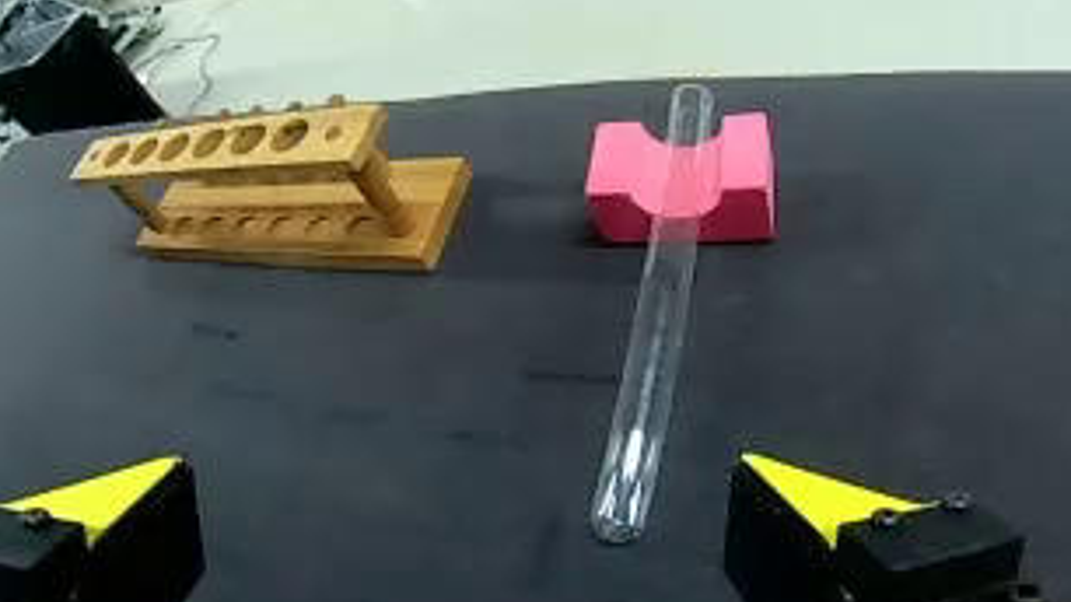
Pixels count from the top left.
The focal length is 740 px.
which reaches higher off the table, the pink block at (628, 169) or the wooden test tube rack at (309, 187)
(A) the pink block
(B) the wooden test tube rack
B
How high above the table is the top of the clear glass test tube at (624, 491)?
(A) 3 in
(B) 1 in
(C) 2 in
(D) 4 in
B
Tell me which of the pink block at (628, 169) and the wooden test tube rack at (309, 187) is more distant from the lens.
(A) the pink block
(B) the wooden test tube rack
B
